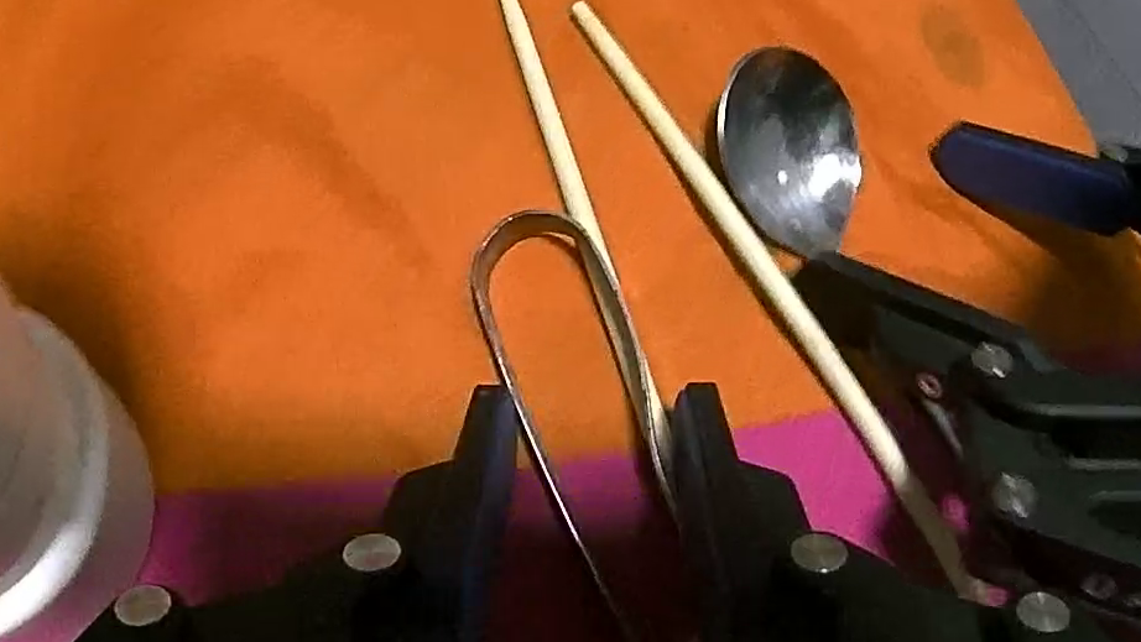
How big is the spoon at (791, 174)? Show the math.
Physical span ≈ 4.6 cm
Endpoints: (770, 47), (805, 257)
Span in pixels = √((805 - 770)² + (257 - 47)²) = 213 px
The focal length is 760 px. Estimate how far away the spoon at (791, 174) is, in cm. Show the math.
Distance from the camera = focal length × physical span / span in pixels = 760 × 4.6 / 213 = 16.4 cm
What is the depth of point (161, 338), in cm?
11.4
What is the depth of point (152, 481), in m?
0.103
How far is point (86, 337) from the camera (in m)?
0.109
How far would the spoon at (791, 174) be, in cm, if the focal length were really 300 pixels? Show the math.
Distance from the camera = focal length × physical span / span in pixels = 300 × 4.6 / 213 = 6.5 cm
